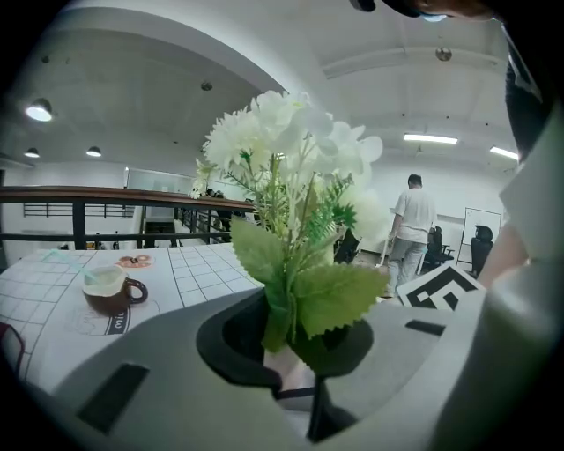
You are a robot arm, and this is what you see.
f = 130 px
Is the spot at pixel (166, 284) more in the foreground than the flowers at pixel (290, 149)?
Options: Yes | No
No

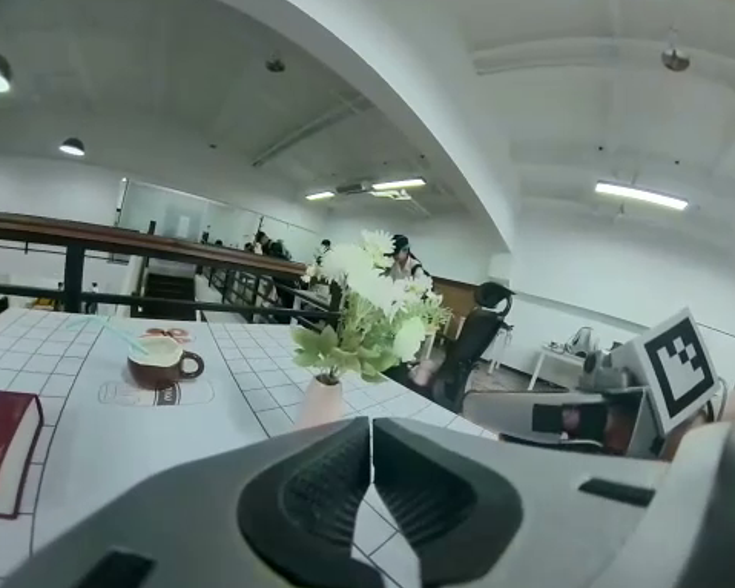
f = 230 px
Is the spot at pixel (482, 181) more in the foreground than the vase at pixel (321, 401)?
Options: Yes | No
No

